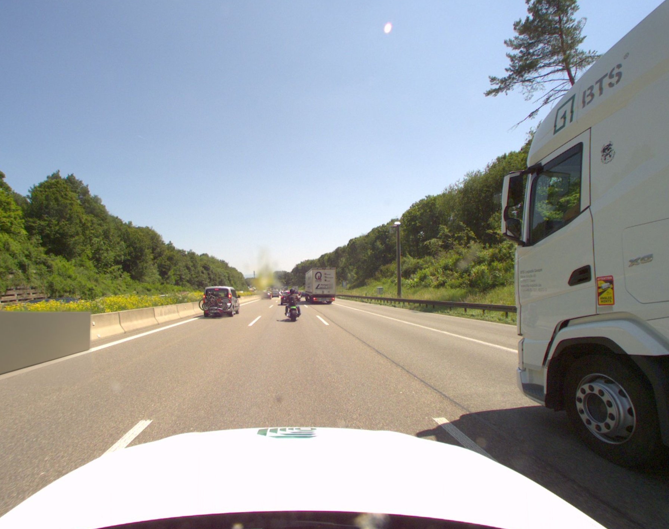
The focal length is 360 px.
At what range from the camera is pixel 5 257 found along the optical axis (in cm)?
3408

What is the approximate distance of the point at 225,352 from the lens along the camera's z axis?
28.7ft

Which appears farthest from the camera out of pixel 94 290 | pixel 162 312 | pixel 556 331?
pixel 94 290

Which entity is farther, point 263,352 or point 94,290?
point 94,290

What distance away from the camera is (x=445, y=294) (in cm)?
3138

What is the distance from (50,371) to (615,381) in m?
8.51

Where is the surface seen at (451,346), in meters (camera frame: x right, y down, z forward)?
(2.97, 2.14, 9.97)

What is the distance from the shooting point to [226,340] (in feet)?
35.6

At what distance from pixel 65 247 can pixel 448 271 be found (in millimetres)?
54869

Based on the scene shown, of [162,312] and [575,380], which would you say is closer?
[575,380]

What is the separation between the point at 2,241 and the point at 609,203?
163 feet

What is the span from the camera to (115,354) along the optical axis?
818cm

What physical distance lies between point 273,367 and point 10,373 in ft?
16.7

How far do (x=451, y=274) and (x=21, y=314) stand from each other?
3451 cm

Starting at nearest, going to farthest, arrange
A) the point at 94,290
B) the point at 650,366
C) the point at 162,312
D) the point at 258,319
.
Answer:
the point at 650,366
the point at 162,312
the point at 258,319
the point at 94,290

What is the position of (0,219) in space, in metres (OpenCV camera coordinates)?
(-40.51, -5.58, 39.18)

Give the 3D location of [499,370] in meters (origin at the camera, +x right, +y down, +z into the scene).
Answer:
(2.96, 1.95, 7.12)

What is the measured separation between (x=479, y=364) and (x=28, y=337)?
33.2ft

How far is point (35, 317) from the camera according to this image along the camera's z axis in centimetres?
885

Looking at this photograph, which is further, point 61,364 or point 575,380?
point 61,364

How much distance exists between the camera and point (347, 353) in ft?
28.6

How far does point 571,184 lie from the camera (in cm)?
410

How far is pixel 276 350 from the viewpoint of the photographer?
900 centimetres
